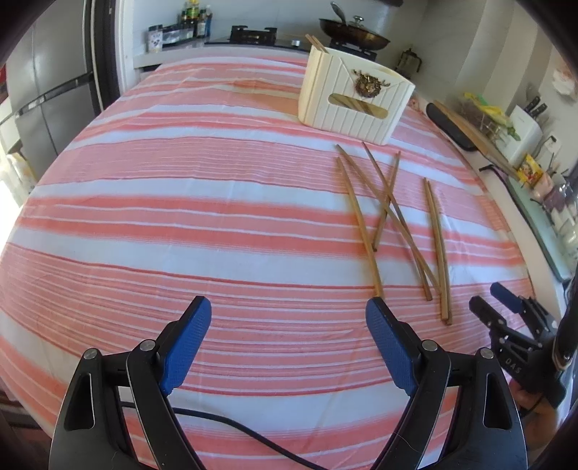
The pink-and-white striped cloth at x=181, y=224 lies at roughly 17.8 cm from the camera.
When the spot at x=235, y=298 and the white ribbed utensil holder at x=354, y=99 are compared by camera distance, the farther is the white ribbed utensil holder at x=354, y=99.
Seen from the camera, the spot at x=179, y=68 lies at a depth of 46.2 cm.
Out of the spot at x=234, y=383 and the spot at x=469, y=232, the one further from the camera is the spot at x=469, y=232.
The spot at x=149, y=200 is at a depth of 18.6 cm.
